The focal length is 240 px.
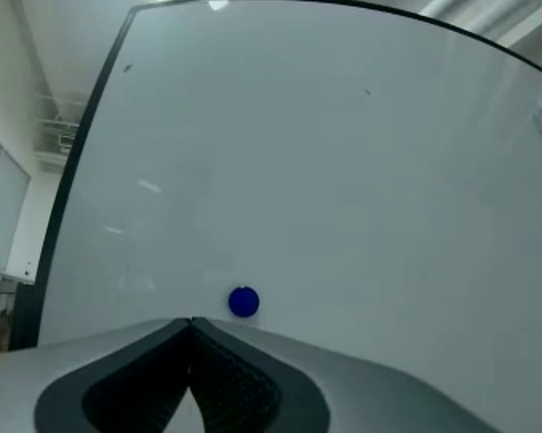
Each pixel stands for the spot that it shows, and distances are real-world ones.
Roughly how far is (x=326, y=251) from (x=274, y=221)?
6.5cm

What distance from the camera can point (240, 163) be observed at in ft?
0.93

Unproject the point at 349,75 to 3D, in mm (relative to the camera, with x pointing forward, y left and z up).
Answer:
(350, -130, 209)

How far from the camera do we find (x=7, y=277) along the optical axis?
82.18 inches

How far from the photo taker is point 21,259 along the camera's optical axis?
2.36 metres

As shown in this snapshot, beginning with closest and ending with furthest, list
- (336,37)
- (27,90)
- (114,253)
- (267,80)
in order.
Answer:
(114,253)
(267,80)
(336,37)
(27,90)

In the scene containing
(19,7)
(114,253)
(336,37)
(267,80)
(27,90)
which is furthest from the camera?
(27,90)

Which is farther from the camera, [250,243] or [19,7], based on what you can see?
[19,7]

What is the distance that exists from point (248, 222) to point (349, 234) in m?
0.11

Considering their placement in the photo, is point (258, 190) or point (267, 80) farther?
point (267, 80)

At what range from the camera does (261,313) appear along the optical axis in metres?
0.24

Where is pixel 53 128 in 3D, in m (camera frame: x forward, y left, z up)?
(2.696, 3.433, 1.458)

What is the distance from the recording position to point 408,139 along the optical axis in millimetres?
327

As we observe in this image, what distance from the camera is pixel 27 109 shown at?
2017 mm

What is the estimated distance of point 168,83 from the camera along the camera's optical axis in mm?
308

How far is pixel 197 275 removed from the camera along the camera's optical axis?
0.789ft

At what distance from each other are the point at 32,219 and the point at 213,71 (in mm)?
4271

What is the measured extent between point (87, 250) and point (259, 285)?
0.20 m

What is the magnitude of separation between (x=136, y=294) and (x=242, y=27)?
17.86 inches

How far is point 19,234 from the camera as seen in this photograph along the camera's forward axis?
2.41 meters

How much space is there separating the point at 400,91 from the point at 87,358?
0.46 meters

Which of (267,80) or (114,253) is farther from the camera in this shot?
(267,80)

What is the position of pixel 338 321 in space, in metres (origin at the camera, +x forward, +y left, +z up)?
(0.248, -0.072, -0.106)
